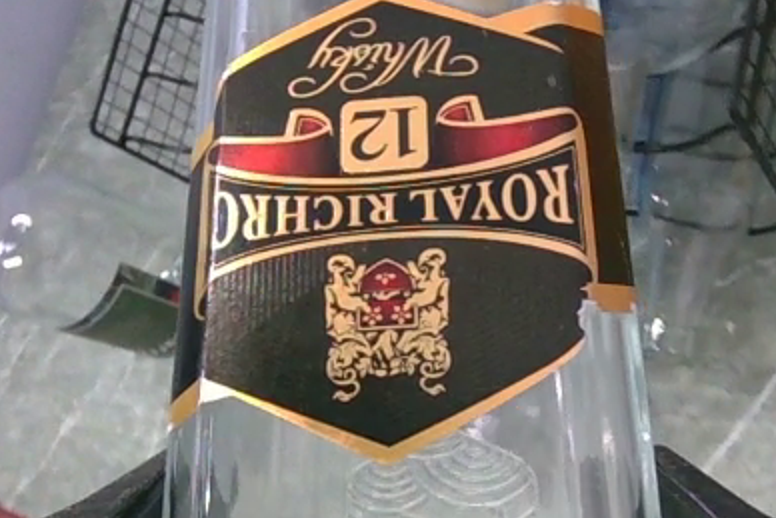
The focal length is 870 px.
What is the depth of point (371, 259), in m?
0.11
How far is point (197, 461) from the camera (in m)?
0.11
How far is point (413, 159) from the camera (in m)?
0.12
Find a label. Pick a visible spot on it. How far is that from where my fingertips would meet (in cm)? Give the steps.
Where the fingertips would meet: at (434, 463), depth ≈ 14.9 cm
Label: at (407, 237), depth ≈ 11.4 cm
Ahead = object depth − fingertip depth = 11.4 − 14.9 = -3.5 cm
Right of the fingertips ≈ -0.2 cm
Down from the fingertips ≈ -3.4 cm
Distance = √(ahead² + right² + down²) = √((-3.5)² + (-0.2)² + (-3.4)²) = 4.9 cm
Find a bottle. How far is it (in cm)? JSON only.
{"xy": [73, 257], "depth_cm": 49.7}
